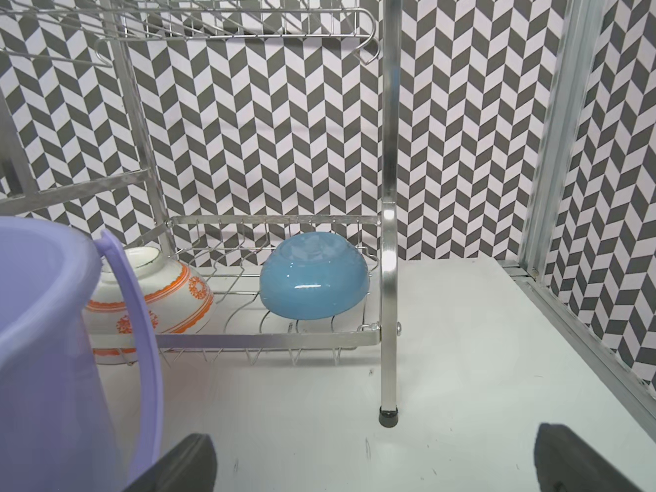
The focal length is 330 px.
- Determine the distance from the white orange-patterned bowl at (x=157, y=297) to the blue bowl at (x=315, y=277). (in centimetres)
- ~12.9 cm
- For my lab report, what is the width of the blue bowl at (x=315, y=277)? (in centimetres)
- ~10.4 cm
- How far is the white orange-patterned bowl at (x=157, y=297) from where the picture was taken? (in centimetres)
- ~26.5 cm
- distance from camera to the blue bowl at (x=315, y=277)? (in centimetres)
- ~30.1 cm
